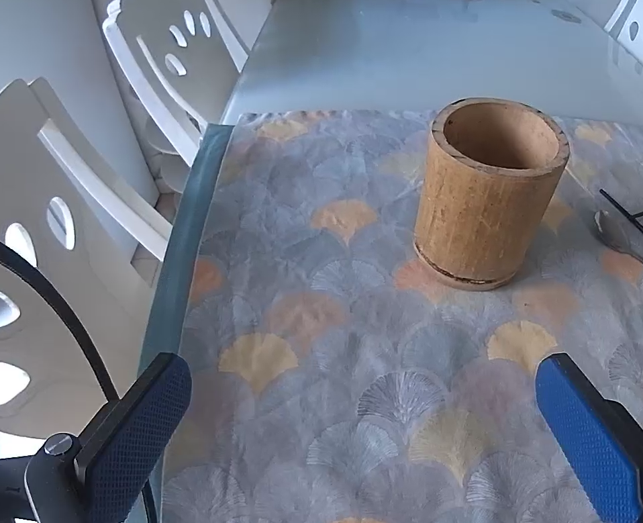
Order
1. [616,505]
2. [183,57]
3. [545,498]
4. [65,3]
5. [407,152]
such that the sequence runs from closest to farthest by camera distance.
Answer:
1. [616,505]
2. [545,498]
3. [407,152]
4. [183,57]
5. [65,3]

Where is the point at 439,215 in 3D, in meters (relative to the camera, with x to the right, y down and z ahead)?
(0.081, -0.031, 0.274)

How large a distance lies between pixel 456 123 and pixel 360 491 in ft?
0.836

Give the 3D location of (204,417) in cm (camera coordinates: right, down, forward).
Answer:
(-8.2, 10.7, 26.3)

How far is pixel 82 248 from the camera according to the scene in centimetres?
38.6

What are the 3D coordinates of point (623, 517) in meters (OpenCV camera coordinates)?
(0.057, 0.052, 0.053)

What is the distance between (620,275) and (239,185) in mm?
373

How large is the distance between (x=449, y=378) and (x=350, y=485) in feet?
0.325

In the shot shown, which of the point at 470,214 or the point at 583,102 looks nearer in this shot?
the point at 470,214

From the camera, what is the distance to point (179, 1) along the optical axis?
57.2 centimetres

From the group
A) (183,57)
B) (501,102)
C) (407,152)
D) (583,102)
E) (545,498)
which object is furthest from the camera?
(183,57)

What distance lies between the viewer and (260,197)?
0.385m

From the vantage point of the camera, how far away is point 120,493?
6.9 centimetres

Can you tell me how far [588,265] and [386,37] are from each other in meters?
0.514

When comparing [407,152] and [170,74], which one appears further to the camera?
[170,74]

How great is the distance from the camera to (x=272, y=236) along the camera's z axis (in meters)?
0.355

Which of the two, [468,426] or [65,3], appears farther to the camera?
[65,3]

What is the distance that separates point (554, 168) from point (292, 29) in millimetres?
611

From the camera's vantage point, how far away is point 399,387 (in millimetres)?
268

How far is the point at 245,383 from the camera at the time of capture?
0.277 metres

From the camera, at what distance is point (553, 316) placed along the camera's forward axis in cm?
28.8

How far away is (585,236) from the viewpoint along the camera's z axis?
0.332 meters

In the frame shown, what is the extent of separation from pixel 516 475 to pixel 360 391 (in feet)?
0.398
